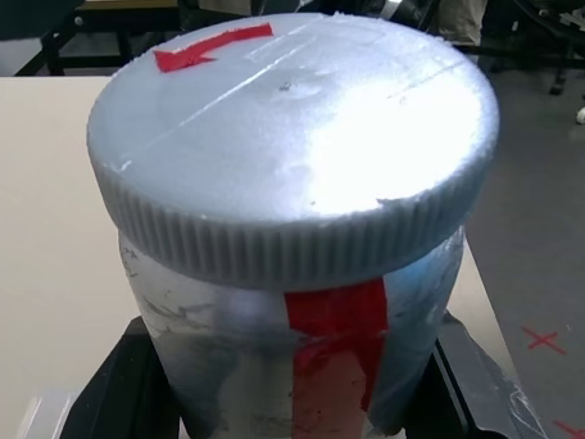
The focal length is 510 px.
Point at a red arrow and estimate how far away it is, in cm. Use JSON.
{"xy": [193, 55], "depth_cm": 8.4}
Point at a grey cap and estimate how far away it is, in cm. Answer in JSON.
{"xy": [309, 158], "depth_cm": 6.6}
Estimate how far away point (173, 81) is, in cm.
8.0
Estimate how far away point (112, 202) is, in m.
0.072
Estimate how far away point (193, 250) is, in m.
0.065
